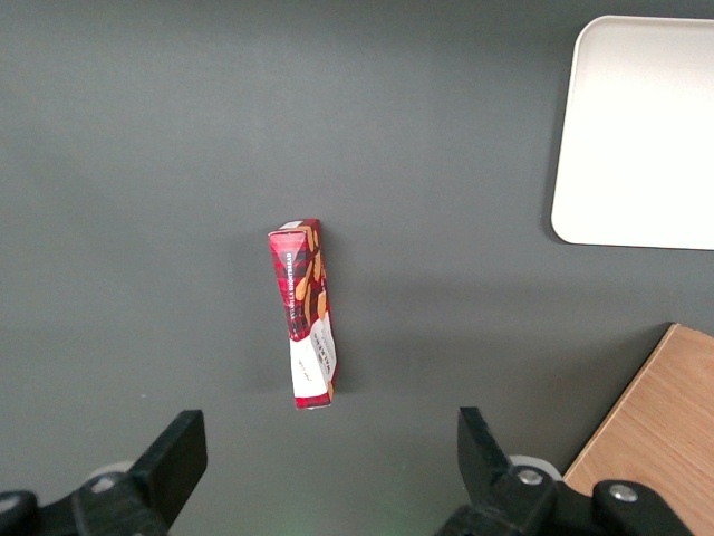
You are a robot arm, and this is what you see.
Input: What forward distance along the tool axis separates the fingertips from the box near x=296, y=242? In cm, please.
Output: 30.8 cm
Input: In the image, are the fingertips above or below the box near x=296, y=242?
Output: below
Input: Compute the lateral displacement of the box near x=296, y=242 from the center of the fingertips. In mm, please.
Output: left by 54 mm
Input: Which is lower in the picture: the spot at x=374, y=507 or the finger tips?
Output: the spot at x=374, y=507
